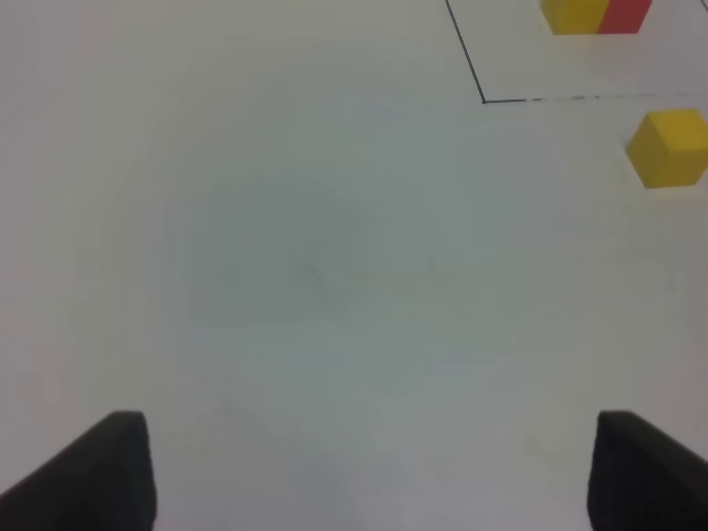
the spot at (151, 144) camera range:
0.500 m
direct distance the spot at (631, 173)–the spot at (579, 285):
0.114 m
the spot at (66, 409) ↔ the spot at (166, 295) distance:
0.087 m
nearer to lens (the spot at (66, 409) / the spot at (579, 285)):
The spot at (66, 409)
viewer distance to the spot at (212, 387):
0.390 m
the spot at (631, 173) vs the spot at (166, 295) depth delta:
0.071 m
